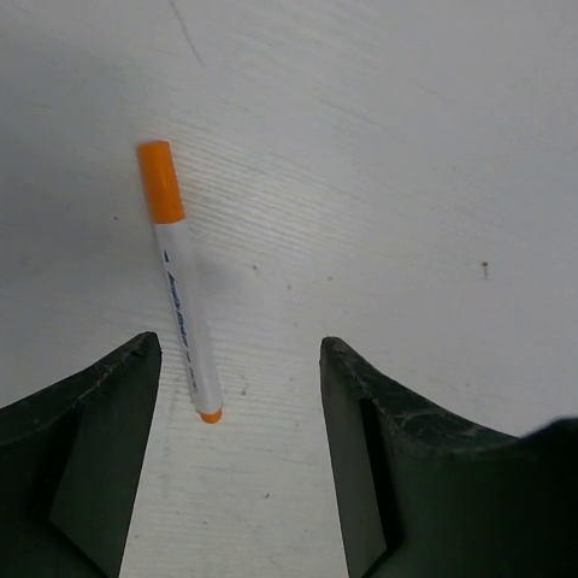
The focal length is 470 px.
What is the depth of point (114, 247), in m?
0.190
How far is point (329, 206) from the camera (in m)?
0.211
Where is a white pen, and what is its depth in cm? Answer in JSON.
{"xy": [155, 157], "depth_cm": 17.9}
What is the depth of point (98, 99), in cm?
17.4
